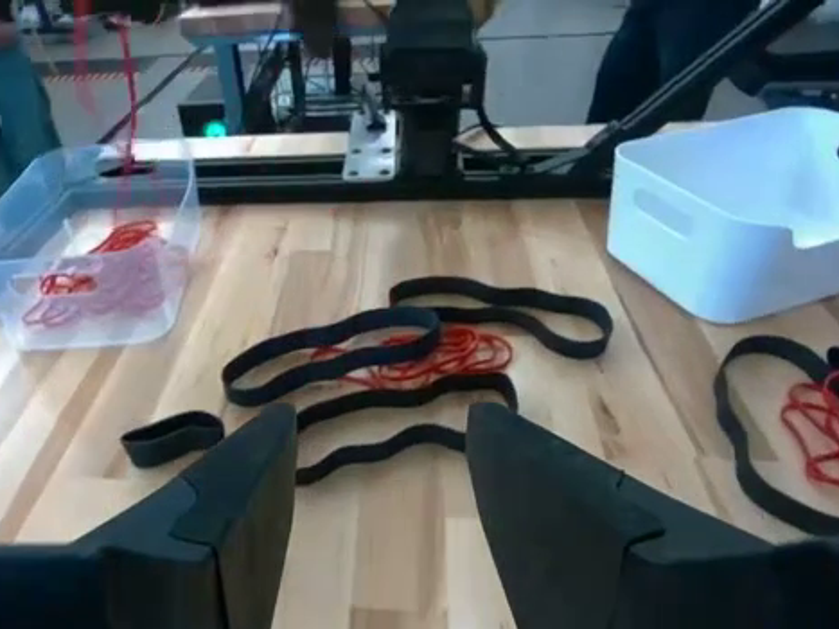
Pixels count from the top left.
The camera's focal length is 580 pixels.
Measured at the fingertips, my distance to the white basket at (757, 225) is 0.334 meters.
